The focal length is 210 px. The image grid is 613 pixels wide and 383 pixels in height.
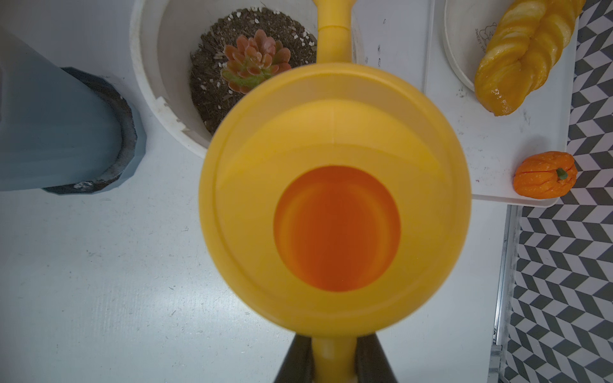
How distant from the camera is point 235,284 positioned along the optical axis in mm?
70

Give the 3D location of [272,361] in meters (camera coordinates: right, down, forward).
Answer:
(-0.069, 0.220, 0.312)

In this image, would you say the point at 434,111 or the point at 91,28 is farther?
the point at 91,28

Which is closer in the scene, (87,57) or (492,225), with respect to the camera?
(87,57)

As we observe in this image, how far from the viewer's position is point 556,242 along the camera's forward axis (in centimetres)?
35.8

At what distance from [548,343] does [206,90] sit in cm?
61.4

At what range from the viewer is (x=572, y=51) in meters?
0.364

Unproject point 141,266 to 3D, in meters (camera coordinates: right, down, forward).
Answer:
(-0.234, 0.083, 0.281)

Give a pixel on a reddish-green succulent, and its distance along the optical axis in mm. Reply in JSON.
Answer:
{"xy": [255, 61], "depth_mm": 195}

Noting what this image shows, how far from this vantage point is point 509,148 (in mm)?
378

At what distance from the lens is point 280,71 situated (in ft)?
0.668

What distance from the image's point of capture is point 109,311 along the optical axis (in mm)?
275

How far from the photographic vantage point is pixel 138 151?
26.9 centimetres

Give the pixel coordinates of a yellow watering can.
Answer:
(335, 212)

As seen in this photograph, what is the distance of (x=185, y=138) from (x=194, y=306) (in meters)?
0.234

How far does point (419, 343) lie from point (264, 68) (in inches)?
16.96

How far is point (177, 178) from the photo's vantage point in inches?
11.34

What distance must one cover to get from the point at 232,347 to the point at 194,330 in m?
0.057

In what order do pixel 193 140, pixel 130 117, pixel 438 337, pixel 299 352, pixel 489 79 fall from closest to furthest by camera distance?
pixel 299 352
pixel 193 140
pixel 130 117
pixel 489 79
pixel 438 337
